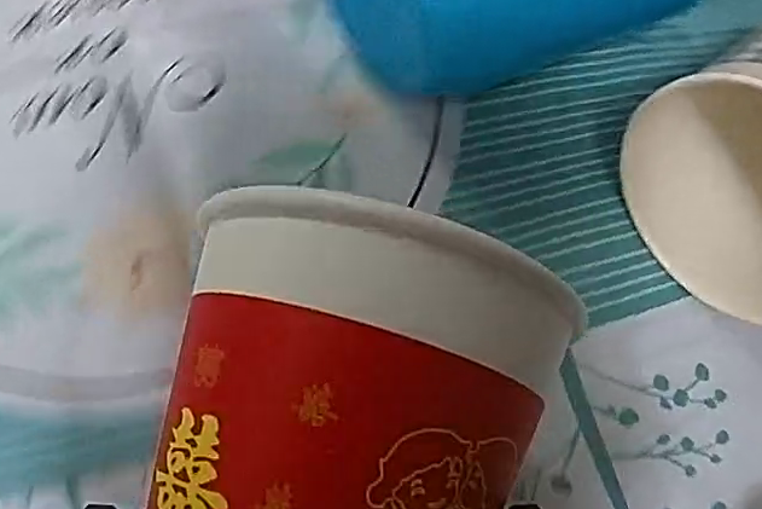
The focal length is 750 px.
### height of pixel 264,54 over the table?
Approx. 0.0 inches.

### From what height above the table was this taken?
Approx. 6.8 inches.

